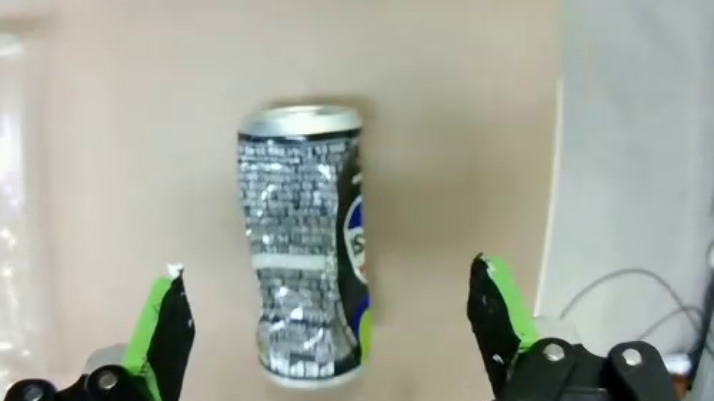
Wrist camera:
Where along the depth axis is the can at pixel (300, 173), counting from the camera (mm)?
It's roughly 196 mm from the lens.
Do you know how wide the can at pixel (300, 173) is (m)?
The can at pixel (300, 173): about 0.048 m.
